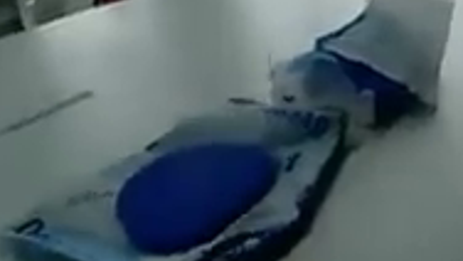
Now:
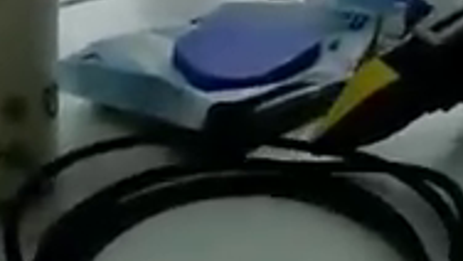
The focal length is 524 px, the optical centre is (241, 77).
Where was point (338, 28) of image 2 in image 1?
[298, 138]
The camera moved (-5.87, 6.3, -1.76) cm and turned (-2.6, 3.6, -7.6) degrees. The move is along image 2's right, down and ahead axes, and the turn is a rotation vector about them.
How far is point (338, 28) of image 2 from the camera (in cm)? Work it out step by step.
Same point in image 1: (298, 138)
Lens distortion: small
With the camera's turn undone = (298, 138) rotated by (2.6, -3.6, 7.6) degrees = (258, 119)
Disparity in y = 119 - 28 = 91 px
Pixels from centre = 119 - 77 = 42 px
Depth = (focal length * move down - pixels from centre * move ahead) / disparity = (524 * 6.3 - 42 * (-1.76)) / 91 = (3301.2 - (-73.92)) / 91 = 3375.12 / 91 = 37.1 cm
